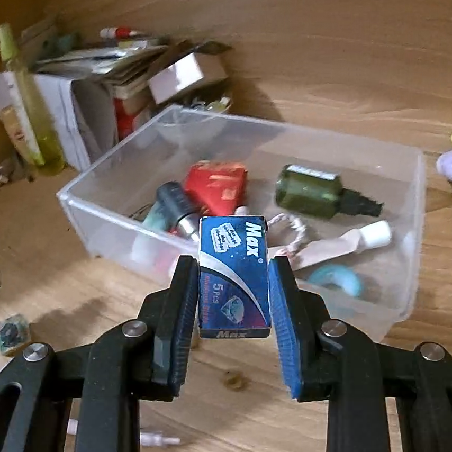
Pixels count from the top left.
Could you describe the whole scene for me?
A black two-fingered gripper holds a small blue box marked "Max" in front of a clear plastic bin on a wooden surface. Inside the bin are a red packet, a dark green bottle, a white-capped tube and a few other small items. Papers, a small carton and a yellowish bottle are gathered at the back left.

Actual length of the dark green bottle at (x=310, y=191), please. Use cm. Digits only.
9.7

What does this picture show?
It shows a gripper holding a small blue box near a clear plastic bin of assorted small items on a wooden surface.

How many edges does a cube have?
A cube has twelve edges.

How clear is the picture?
It is a little soft and grainy, but the main objects are easy to make out.

